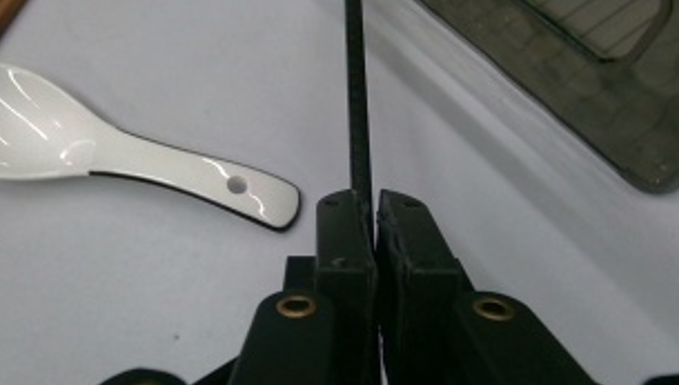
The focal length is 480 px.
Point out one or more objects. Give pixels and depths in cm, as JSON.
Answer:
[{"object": "white ceramic spoon", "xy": [72, 143], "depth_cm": 15.6}]

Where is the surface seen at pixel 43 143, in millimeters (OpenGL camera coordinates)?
(-99, 16, -156)

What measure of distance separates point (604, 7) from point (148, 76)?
0.177 meters

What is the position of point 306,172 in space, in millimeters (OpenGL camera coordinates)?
(-12, 7, -164)

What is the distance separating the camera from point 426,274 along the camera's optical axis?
73mm

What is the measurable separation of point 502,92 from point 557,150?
28mm

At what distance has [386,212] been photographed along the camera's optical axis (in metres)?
0.095

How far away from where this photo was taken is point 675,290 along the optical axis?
0.470 ft

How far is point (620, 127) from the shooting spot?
0.150 meters

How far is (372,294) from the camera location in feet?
0.246

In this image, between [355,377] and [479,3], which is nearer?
[355,377]

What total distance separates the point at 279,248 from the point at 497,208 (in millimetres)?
70

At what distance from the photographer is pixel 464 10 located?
175mm

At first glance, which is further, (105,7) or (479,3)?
(105,7)

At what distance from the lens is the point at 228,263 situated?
0.494ft

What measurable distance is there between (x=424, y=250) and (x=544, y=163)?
4.01 inches

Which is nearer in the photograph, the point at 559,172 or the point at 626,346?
the point at 626,346

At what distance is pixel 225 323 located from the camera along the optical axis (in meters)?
0.142
